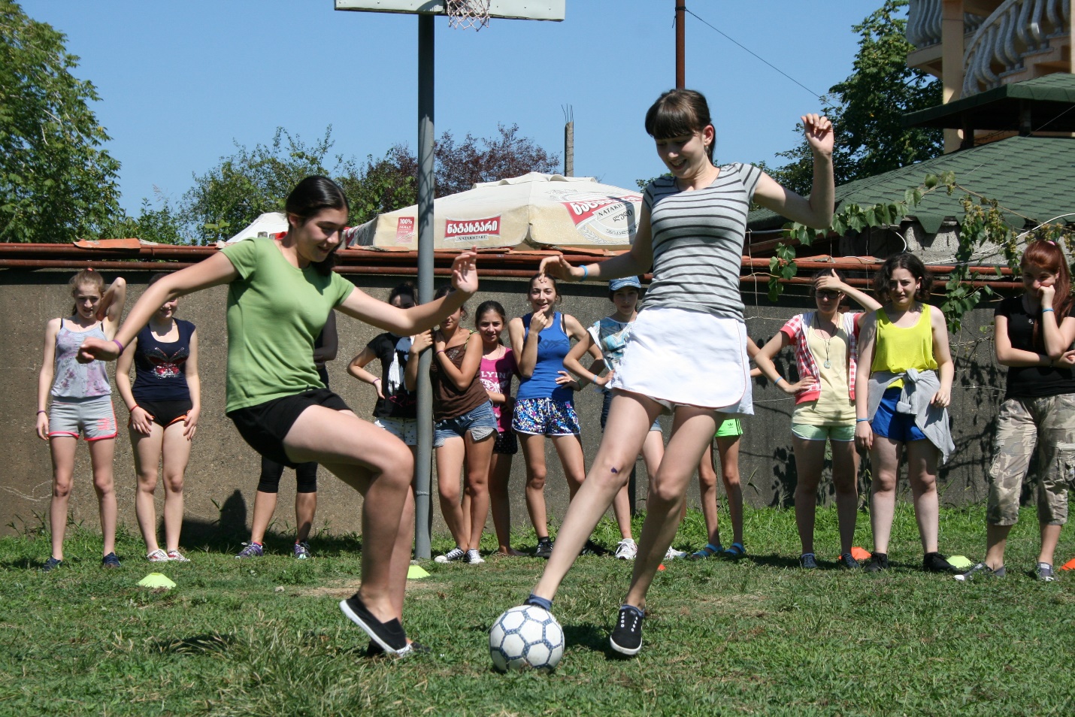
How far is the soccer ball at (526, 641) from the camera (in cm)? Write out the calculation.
Edge pixels: (489, 637), (564, 637)
Physical size: about 25.8 cm
Size in pixels = 564 - 489 = 75 px
Focal length: about 1040 px
Depth = focal length * physical size / size in pixels = 1040 * 25.8 / 75 = 357.8 cm
